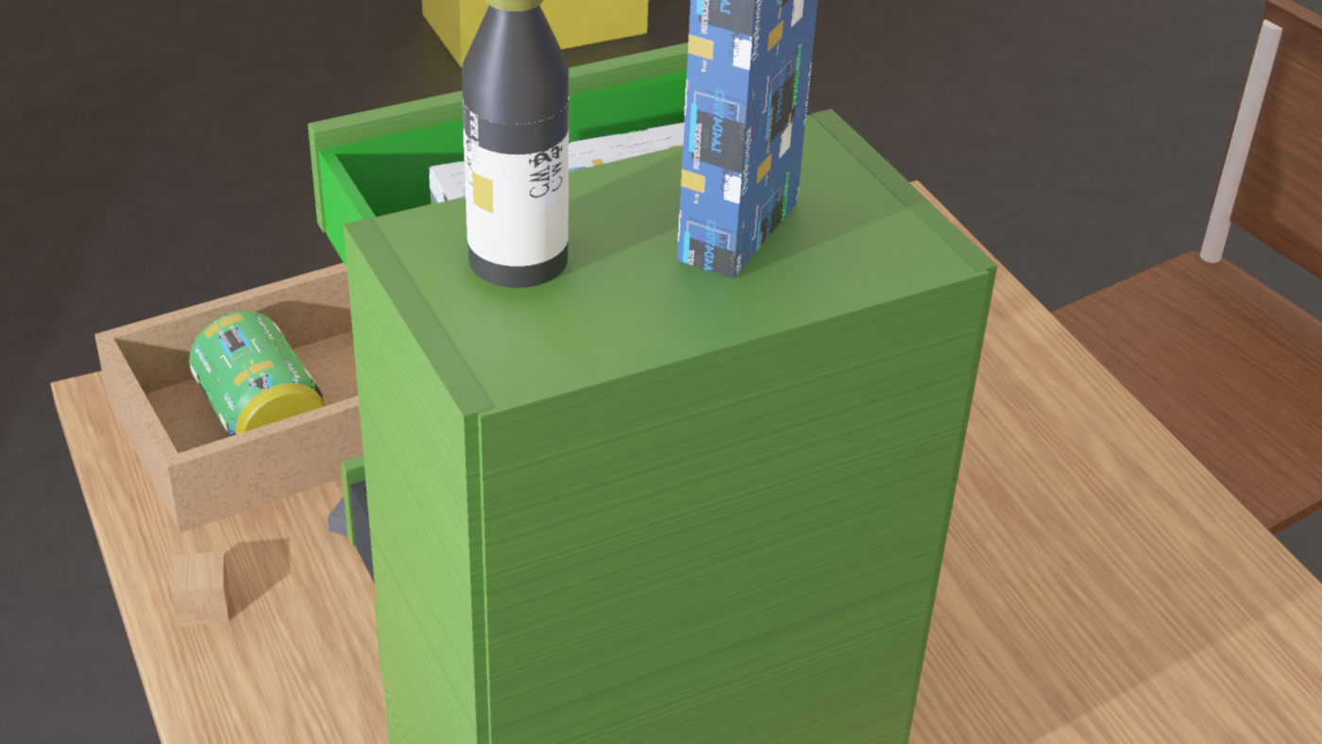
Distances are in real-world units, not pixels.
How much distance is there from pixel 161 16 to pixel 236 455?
2599 mm

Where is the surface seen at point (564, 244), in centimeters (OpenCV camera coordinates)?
(-5.3, -7.1, 101.3)

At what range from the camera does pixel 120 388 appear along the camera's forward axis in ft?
5.263

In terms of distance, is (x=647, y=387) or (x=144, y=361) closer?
(x=647, y=387)

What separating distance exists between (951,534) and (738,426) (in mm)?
618

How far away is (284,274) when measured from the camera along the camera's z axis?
3.206m

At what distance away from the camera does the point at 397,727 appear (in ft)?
4.247

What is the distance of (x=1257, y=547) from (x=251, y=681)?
33.62 inches

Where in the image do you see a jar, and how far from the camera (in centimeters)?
(251, 373), 158.5 centimeters

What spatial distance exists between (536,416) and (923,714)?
60.8 centimetres

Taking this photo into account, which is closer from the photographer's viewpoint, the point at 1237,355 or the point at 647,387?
the point at 647,387

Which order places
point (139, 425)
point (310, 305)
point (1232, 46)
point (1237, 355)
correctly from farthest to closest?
1. point (1232, 46)
2. point (1237, 355)
3. point (310, 305)
4. point (139, 425)

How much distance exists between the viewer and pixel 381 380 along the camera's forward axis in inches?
41.91

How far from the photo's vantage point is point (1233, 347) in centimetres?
238.6

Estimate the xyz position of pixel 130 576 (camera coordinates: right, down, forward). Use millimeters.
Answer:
(-437, 168, 1515)

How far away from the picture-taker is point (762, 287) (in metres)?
1.019

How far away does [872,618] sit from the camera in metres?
1.188

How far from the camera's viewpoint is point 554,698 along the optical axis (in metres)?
1.086
